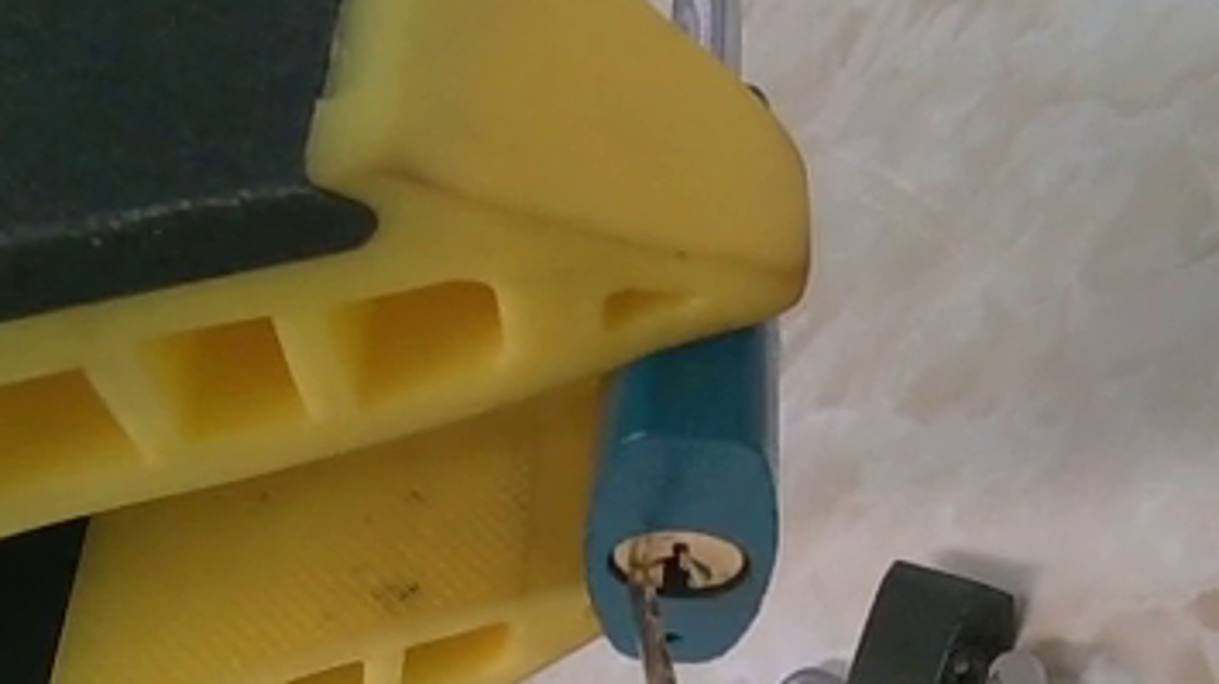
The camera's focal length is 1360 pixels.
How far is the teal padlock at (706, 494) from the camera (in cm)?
9.7
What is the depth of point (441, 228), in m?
0.076
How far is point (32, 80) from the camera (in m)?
0.070
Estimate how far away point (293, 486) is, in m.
0.118
